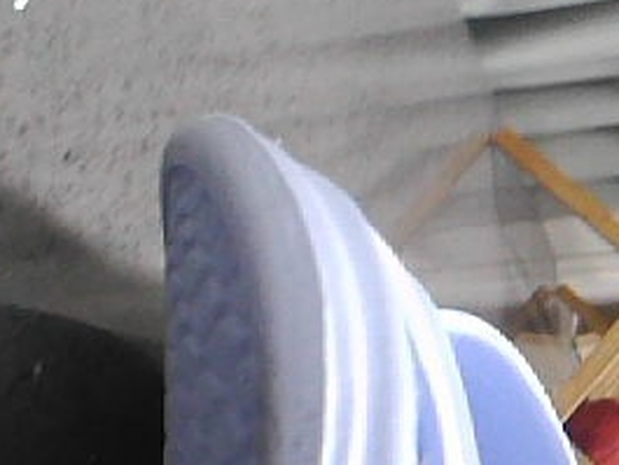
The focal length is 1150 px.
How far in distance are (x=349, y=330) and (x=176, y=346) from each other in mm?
39

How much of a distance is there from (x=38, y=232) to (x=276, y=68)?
0.193 m

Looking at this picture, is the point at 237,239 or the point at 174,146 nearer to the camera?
the point at 237,239

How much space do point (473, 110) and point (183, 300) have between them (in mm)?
773

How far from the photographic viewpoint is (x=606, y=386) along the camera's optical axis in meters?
0.970

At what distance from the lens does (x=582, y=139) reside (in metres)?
1.174

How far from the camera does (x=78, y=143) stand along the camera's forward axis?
286 mm

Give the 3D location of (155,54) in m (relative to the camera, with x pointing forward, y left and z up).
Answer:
(0.334, 0.044, 0.051)

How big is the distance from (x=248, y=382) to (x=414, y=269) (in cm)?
52.9

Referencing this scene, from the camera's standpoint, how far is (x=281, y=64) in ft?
1.466

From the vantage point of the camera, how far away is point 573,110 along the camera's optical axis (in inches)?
43.98

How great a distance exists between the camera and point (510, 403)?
290 millimetres

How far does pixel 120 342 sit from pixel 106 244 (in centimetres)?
2.6

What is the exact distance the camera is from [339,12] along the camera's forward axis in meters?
0.538

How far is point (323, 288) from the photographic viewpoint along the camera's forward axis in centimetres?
10.7

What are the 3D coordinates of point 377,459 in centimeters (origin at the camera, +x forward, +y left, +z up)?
(9.8, -0.6, -1.9)

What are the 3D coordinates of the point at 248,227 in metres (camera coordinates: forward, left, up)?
(0.117, 0.006, 0.000)

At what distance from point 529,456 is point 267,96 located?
0.186 meters

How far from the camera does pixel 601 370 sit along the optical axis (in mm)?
907
